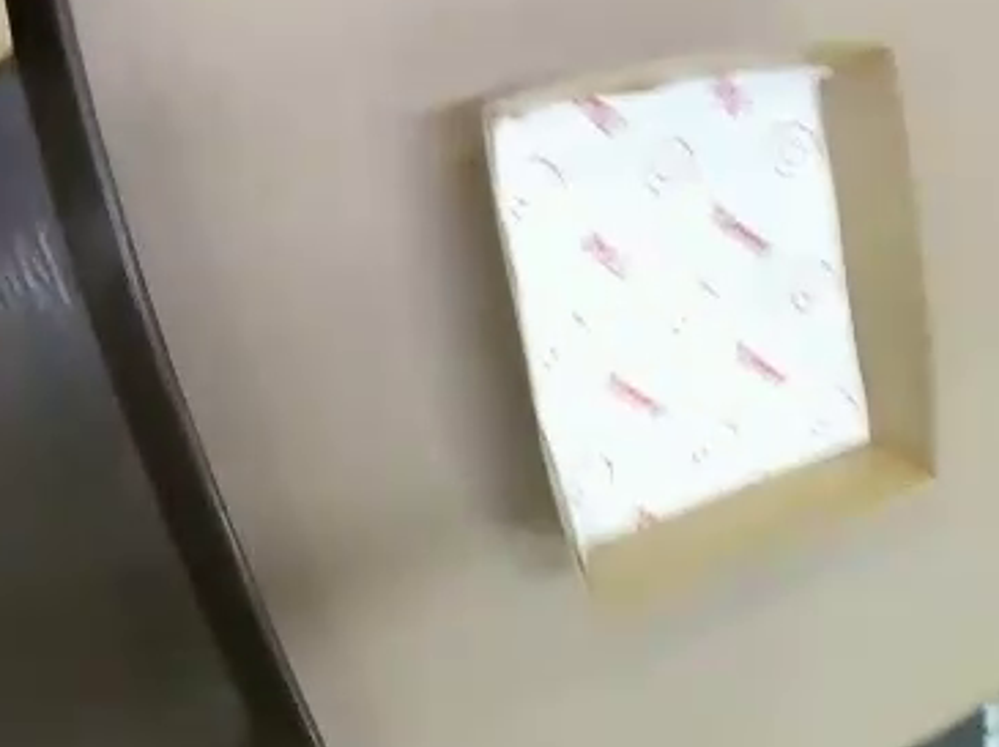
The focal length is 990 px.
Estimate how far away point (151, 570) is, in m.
0.25
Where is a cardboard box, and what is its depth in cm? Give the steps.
Position in the image: (704, 217)
Edge pixels: (682, 62), (769, 541)
Span in pixels = √((769 - 682)² + (541 - 62)²) = 487 px
Physical span ≈ 15.0 cm
Depth = focal length · physical span / span in pixels = 990 · 15.0 / 487 = 30.5 cm
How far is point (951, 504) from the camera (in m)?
0.37
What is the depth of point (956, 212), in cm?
33.1
